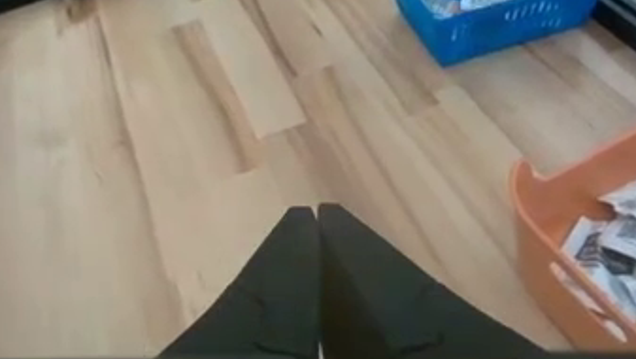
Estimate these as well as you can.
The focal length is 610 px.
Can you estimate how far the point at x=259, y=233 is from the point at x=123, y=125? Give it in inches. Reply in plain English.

The vector from the point at x=123, y=125 to the point at x=259, y=233 has a length of 6.5 inches.

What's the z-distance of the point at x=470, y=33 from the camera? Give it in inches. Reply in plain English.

The depth of the point at x=470, y=33 is 18.5 inches.

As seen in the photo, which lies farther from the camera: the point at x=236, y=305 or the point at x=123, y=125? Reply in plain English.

Checking the point at x=236, y=305 against the point at x=123, y=125, the farther from the camera turns out to be the point at x=123, y=125.

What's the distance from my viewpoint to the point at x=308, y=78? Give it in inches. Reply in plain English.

Seen from the camera, the point at x=308, y=78 lies at a depth of 19.9 inches.

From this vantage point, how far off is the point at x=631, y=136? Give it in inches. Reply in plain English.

The range from the camera to the point at x=631, y=136 is 14.6 inches.

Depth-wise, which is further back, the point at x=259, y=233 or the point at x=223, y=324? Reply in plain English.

Depth comparison of the point at x=259, y=233 and the point at x=223, y=324: the farther is the point at x=259, y=233.

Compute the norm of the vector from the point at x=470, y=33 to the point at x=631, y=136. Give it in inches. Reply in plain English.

The estimated distance from the point at x=631, y=136 to the point at x=470, y=33 is 5.7 inches.

